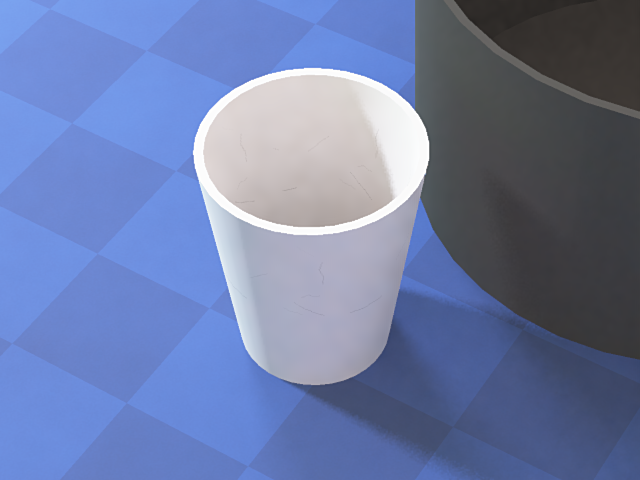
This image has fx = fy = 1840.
Operator: What distance separates the cup at [312, 179] from the camera?
Options: 63.6 cm | 29.2 cm | 13.4 cm | 6.1 cm
Robot: 63.6 cm
Operator: From the viewpoint of this shot, is the point at [152, 230] under 110 cm away?
Options: No | Yes
Robot: Yes
Operator: Calculate the distance from the point at [609, 196] to the cup at [312, 179].
Options: 16.4 cm | 7.1 cm | 10.8 cm | 25.0 cm
Robot: 10.8 cm
Operator: Depth check: which is nearer the camera, the point at [294, 478] or the point at [406, 95]?
Options: the point at [406, 95] | the point at [294, 478]
Robot: the point at [294, 478]
Operator: I want to know how far the point at [212, 250] is from the camera.
Options: 523.9 cm | 67.5 cm | 133.6 cm | 264.6 cm
Robot: 67.5 cm
Operator: I'd like the distance from the camera to the point at [383, 159].
Options: 61.7 cm | 127.5 cm | 29.8 cm | 263.6 cm
Robot: 61.7 cm
Operator: the depth at the point at [609, 196]?
Options: 58.3 cm | 83.0 cm
Robot: 58.3 cm
Operator: Compute the depth of the point at [596, 123] in camera coordinates.
Options: 56.3 cm | 83.3 cm | 38.0 cm | 25.7 cm
Robot: 56.3 cm
